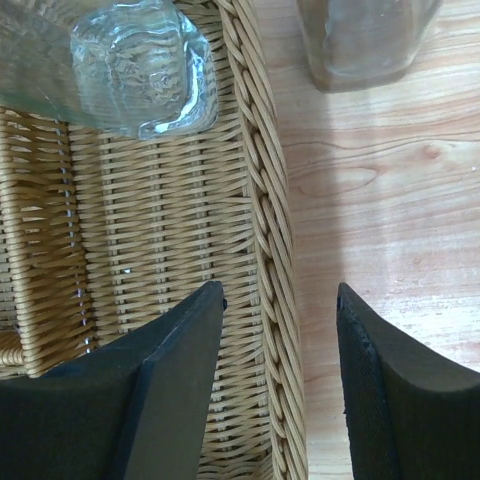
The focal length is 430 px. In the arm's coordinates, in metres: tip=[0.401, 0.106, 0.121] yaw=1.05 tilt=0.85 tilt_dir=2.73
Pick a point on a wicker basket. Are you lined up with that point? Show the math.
Wicker basket: pixel (57, 225)
Where the gripper would land if it went straight down: (289, 280)
Error right in the image: about -0.130 m
Error up in the image: about 0.024 m
Image right, in the arm's axes = (cos(yaw), sin(yaw)) = (cos(1.05), sin(1.05)) = (0.498, 0.867)
Image up, in the arm's axes = (-sin(yaw), cos(yaw)) = (-0.867, 0.498)
Move = error right * image right + error up * image up = -0.130 * (0.498, 0.867) + 0.024 * (-0.867, 0.498) = (-0.086, -0.101) m
Target = tip + move = (0.401, 0.106) + (-0.086, -0.101) = (0.315, 0.005) m
Distance to move = sqrt((-0.086)^2 + (-0.101)^2) = 0.133 m
Lined up (within 0.02 m)? 0.133 >= 0.02, so no
